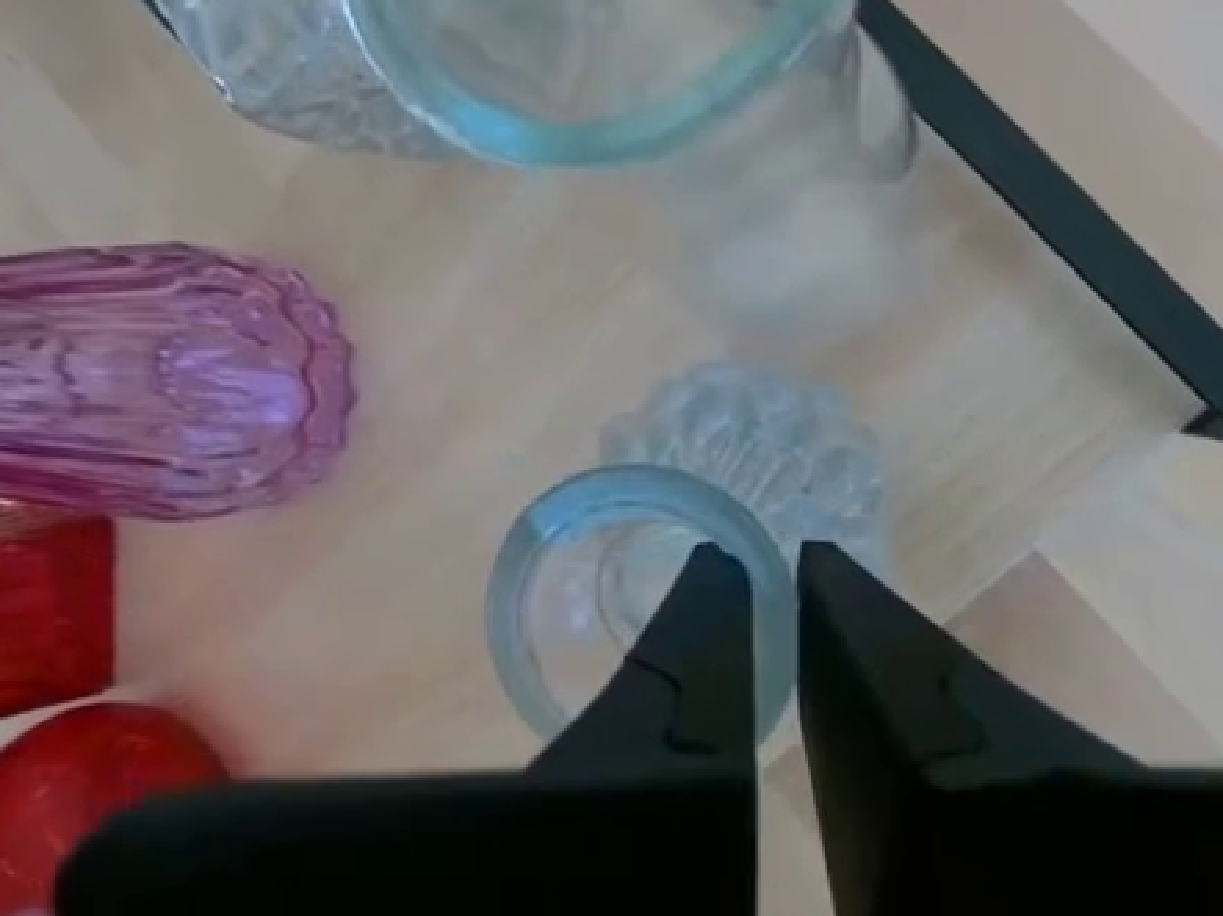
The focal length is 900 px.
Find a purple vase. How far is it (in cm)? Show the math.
Position in the image: (112, 380)
Edges: (71, 250), (71, 507)
Span in pixels = 507 - 250 = 257 px
Actual span: about 5.5 cm
Distance from the camera = focal length * actual span / span in pixels = 900 * 5.5 / 257 = 19.3 cm
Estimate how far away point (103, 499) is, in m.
0.198
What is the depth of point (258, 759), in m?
0.251
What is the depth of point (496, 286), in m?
0.231
